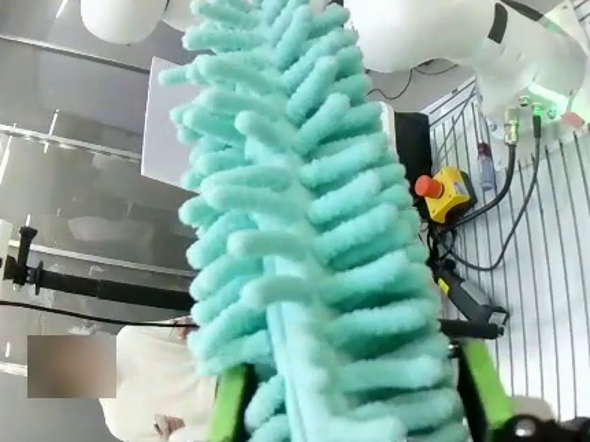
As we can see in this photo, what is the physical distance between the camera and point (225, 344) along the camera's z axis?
0.144m

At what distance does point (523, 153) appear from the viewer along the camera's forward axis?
2.386 ft

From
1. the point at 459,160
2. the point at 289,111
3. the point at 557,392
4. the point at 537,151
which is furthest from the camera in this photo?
the point at 459,160

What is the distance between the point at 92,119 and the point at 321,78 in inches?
116.01

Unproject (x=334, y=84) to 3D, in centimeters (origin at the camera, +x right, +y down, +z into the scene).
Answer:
(1.3, -4.8, 16.6)

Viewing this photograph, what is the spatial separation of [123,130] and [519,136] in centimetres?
257.4

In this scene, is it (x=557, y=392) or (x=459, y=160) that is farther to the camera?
(x=459, y=160)

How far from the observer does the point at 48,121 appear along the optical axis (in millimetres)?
2654

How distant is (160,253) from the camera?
2668 mm

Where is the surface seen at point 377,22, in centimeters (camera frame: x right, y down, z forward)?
(9.3, -23.4, 54.0)

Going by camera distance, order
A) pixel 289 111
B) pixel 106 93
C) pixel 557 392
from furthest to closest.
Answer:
pixel 106 93, pixel 557 392, pixel 289 111

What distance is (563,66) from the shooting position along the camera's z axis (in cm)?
63.5

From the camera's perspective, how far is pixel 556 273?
25.73 inches

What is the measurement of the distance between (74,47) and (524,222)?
299.5 cm

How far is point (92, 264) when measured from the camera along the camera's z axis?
98.44 inches

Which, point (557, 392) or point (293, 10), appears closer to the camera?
point (293, 10)

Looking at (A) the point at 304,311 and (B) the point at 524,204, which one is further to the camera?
(B) the point at 524,204

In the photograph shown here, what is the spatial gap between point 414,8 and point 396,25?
1.22 inches

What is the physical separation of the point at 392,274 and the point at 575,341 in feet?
1.991

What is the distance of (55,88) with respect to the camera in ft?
8.951

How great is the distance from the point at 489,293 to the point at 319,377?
0.733m

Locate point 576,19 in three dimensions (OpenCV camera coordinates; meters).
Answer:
(0.460, -0.337, 0.671)

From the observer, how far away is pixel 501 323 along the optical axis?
72.5 cm
